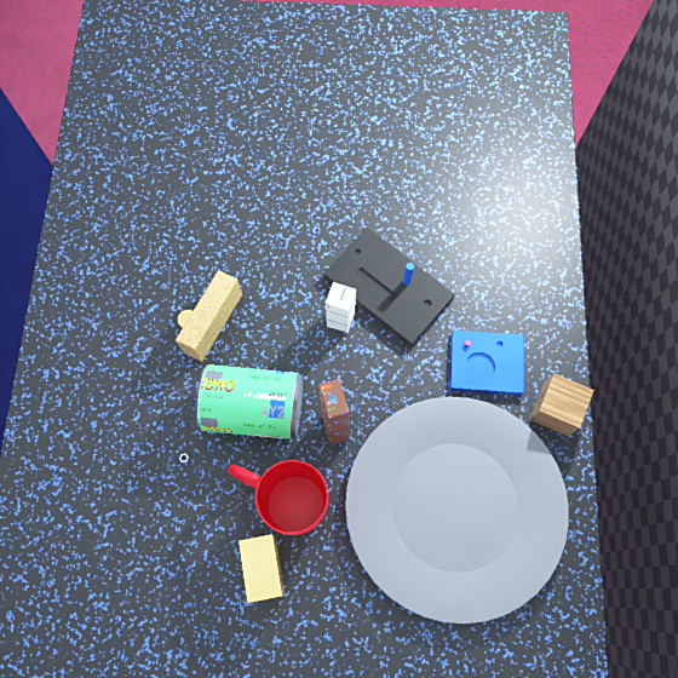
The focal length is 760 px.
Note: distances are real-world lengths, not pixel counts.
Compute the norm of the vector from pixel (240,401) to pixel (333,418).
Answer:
12 cm.
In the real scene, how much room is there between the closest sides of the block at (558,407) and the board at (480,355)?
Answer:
2 cm.
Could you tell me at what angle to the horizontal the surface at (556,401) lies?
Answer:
0 deg.
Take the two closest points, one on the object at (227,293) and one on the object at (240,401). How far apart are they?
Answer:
2 cm.
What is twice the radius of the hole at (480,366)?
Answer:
3 cm.
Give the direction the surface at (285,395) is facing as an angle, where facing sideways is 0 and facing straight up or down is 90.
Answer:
86 deg.
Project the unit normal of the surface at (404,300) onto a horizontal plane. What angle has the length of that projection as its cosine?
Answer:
90 deg.
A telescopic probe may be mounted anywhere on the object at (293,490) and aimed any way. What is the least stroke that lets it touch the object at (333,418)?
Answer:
4 cm.
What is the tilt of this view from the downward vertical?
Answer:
18 deg.
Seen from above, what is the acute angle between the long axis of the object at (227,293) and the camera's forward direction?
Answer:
28 deg.
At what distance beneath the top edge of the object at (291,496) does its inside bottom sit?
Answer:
7 cm.
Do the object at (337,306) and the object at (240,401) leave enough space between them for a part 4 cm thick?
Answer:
Yes.
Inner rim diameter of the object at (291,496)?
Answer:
7 cm.
